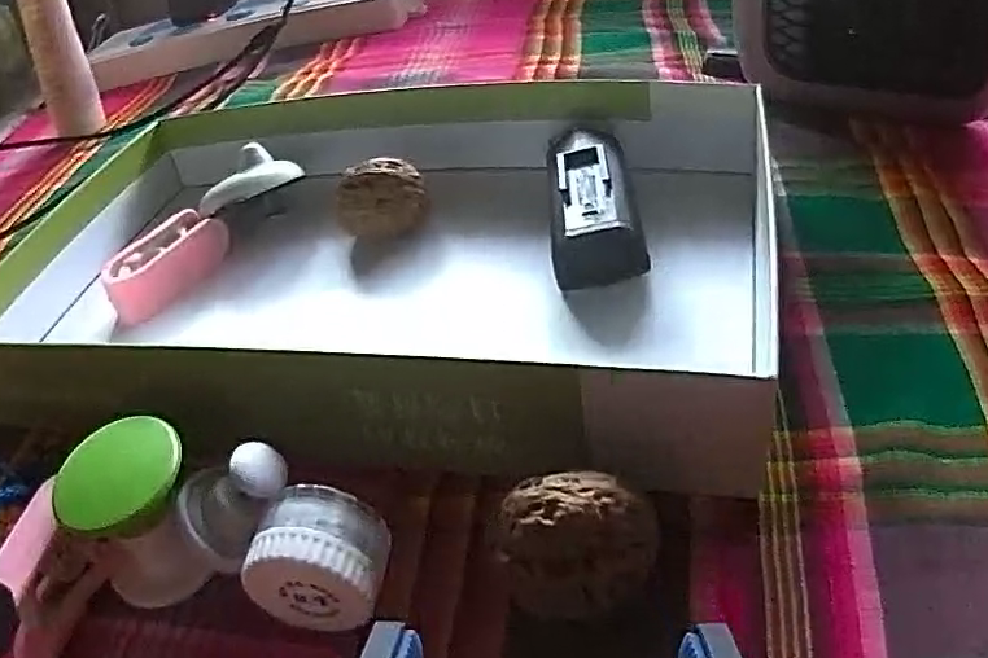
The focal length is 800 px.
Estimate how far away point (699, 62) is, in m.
0.348
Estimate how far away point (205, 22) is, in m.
0.454
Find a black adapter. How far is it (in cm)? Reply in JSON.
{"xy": [595, 211], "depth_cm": 21.5}
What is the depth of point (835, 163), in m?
0.267
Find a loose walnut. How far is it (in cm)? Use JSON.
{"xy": [576, 543], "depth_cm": 13.9}
